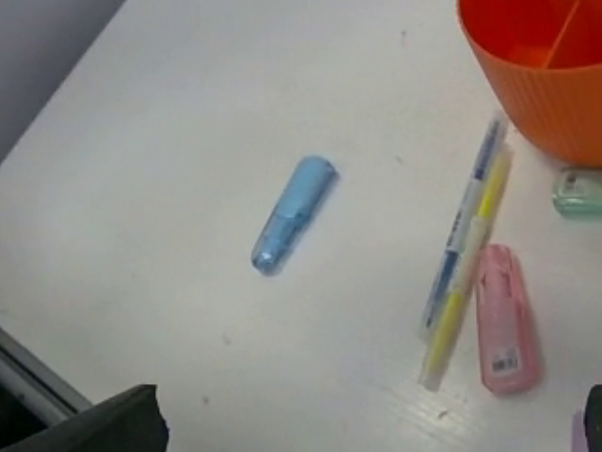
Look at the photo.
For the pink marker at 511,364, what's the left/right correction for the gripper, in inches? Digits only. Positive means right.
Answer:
+2.3
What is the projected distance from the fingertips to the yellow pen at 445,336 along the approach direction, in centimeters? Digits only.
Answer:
16.4
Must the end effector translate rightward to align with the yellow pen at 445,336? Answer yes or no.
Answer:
Yes
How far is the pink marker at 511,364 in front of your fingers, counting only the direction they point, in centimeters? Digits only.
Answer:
13.2
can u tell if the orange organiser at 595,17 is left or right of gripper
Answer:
right
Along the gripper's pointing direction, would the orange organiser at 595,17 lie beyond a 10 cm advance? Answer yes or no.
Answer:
Yes
